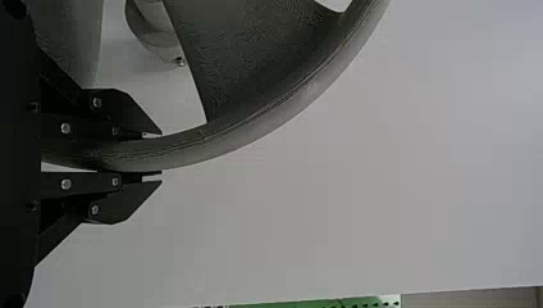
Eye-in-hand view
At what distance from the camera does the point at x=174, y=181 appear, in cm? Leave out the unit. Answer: 31.2
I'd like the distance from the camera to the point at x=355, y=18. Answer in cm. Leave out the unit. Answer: 11.6
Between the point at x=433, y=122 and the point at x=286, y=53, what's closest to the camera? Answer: point at x=286, y=53
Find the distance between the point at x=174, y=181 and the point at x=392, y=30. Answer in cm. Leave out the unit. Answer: 33.3
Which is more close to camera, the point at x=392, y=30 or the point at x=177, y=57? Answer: point at x=177, y=57
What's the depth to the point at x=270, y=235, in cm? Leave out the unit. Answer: 32.2
